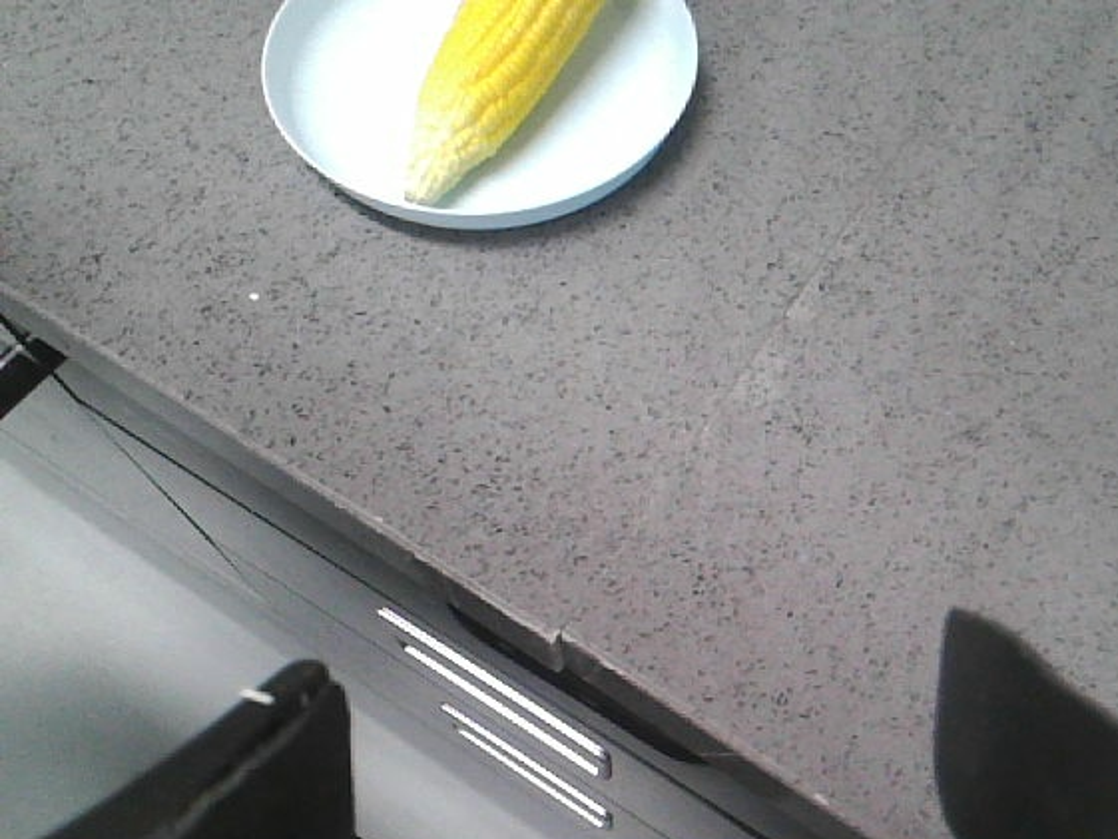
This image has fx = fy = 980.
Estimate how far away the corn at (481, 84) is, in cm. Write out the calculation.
Real span ~ 4.1 cm
Endpoints: (438, 54), (527, 115)
Span in the image = sqrt((527 - 438)**2 + (115 - 54)**2) = 108 px
Depth = focal length * real span / span in the image = 980 * 4.1 / 108 = 37.2 cm
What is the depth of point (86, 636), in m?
1.169
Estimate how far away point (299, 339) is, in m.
0.374
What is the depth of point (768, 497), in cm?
34.7
